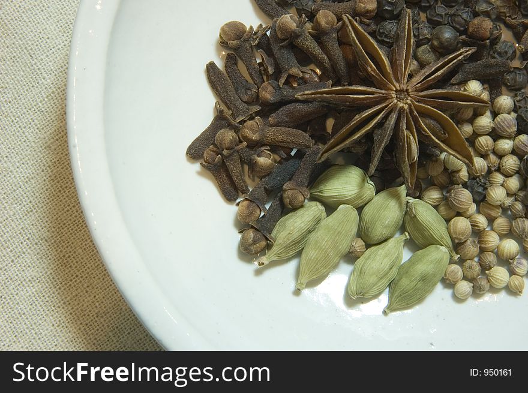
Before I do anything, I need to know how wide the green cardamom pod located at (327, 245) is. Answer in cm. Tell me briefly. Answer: roughly 0.7 centimetres
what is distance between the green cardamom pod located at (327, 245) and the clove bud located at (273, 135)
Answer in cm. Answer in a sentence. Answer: I'd say 2.2 centimetres.
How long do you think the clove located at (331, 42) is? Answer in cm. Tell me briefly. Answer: 1.4 centimetres, roughly.
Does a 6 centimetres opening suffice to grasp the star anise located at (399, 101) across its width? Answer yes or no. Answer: Yes.
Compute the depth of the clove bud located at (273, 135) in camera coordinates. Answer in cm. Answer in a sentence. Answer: The camera is 13.6 centimetres from the clove bud located at (273, 135).
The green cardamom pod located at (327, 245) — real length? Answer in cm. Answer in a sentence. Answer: I make the green cardamom pod located at (327, 245) about 1.8 centimetres.
